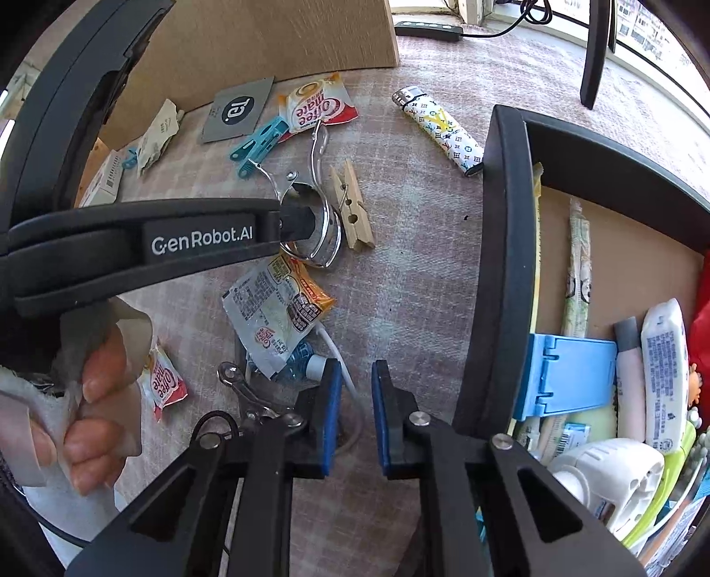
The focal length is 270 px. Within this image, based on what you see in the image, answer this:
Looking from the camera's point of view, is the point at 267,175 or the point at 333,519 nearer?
the point at 333,519

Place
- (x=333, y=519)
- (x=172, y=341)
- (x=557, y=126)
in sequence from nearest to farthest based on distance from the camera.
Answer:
(x=557, y=126) < (x=333, y=519) < (x=172, y=341)

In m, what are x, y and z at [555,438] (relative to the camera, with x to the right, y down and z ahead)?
(0.095, 0.068, 0.091)

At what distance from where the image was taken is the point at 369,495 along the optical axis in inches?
5.05

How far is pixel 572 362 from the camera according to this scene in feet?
0.298

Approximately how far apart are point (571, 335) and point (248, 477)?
0.139 meters

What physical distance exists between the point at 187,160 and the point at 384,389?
0.276 m

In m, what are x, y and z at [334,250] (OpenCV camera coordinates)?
(-0.011, -0.024, 0.144)

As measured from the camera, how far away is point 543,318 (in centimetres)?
11.1

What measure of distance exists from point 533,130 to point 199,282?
227mm

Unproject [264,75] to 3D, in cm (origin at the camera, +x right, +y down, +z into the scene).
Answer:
(-8.8, -21.3, 18.9)

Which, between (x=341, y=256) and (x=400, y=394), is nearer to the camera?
(x=400, y=394)

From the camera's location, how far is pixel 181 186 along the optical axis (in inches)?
8.24

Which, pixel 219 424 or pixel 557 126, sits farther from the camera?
pixel 219 424

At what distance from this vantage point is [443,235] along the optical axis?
0.139 m

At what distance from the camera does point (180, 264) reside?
0.052m

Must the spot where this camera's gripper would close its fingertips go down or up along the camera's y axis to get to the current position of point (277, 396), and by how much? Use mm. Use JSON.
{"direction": "down", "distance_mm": 23}

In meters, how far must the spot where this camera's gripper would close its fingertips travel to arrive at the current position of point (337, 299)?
0.042

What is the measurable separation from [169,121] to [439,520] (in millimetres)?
389

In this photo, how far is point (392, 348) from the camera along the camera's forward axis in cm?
13.7

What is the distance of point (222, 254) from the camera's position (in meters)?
0.063

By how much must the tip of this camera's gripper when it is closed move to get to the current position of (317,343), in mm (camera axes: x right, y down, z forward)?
(-21, -12, 11)

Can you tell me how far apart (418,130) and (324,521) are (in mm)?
261

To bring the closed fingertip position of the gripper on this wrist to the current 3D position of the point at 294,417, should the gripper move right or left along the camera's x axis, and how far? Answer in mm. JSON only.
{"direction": "left", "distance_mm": 20}

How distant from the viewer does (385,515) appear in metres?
0.123

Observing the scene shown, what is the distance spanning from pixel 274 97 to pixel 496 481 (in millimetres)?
291

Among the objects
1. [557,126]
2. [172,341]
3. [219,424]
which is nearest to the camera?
[557,126]
